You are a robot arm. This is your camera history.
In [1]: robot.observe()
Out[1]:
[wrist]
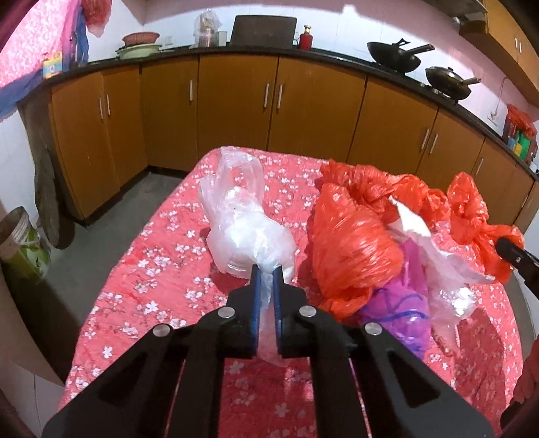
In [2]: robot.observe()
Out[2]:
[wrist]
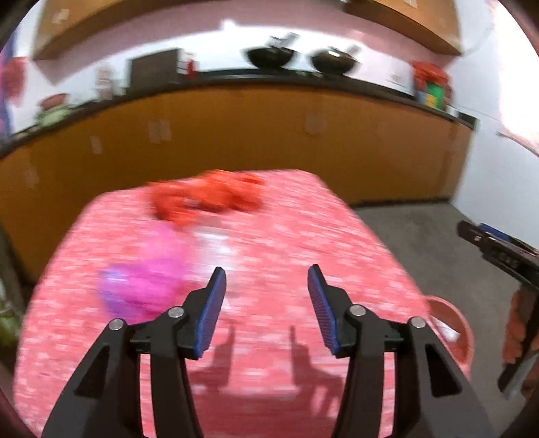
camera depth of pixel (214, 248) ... 276 millimeters
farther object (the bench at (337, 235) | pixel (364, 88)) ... pixel (364, 88)
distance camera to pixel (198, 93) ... 786 millimeters
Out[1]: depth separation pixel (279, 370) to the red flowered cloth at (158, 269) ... 50 millimeters
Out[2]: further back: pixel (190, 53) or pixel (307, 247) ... pixel (190, 53)
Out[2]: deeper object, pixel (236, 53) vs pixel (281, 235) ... pixel (236, 53)
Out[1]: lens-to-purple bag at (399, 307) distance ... 96 millimeters
